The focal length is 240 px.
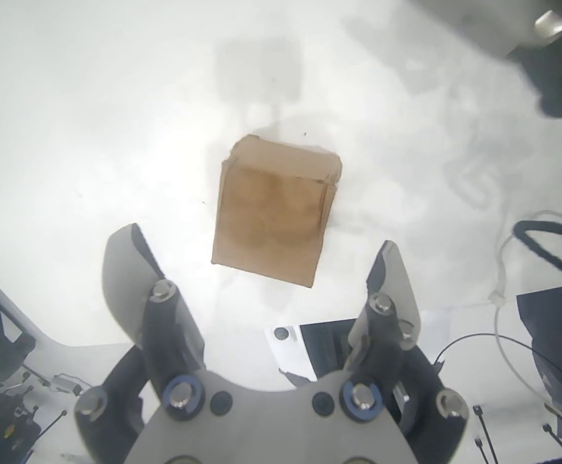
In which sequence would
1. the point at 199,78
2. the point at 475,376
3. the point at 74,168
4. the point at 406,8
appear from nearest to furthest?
the point at 406,8 → the point at 199,78 → the point at 74,168 → the point at 475,376

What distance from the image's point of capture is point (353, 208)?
0.764 feet

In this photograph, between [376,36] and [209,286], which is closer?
[376,36]

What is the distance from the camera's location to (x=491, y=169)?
20.3cm

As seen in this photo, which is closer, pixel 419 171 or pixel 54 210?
pixel 419 171

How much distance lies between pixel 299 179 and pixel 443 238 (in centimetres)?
19.0

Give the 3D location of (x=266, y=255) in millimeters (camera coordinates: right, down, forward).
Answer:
(-10, 16, 162)

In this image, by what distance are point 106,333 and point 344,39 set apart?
496 millimetres

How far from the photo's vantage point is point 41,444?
2.155 metres

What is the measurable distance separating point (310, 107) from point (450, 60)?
0.348 feet

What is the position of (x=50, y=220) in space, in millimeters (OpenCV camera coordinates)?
(-284, -14, 276)

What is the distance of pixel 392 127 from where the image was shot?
0.196 meters

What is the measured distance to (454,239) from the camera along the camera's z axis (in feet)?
0.780

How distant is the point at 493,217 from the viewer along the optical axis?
8.78 inches

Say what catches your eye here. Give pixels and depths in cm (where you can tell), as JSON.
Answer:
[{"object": "white cable", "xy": [500, 273]}, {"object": "small brown carton", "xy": [271, 218], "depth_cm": 14.7}]

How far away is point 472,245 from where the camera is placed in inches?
9.42

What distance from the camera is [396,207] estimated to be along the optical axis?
8.98 inches

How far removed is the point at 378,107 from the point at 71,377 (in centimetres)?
260.9
